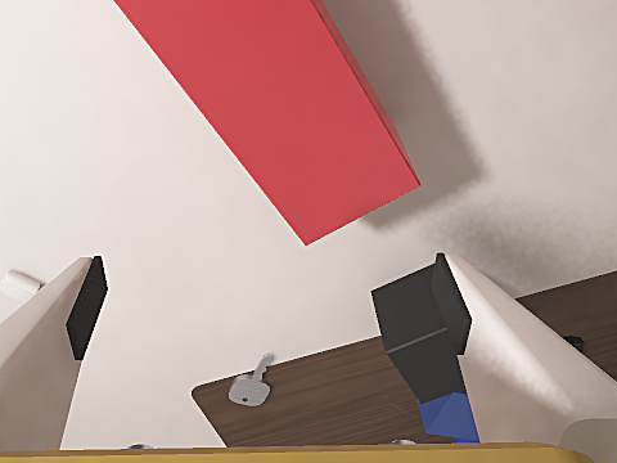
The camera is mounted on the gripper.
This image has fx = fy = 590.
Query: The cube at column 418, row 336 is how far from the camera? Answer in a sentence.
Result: The scene depth at the cube at column 418, row 336 is 0.304 m.
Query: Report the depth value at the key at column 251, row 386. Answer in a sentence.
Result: The picture puts the key at column 251, row 386 at a depth of 0.383 m.
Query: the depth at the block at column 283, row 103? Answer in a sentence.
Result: From the lens, the block at column 283, row 103 is about 0.219 m away.
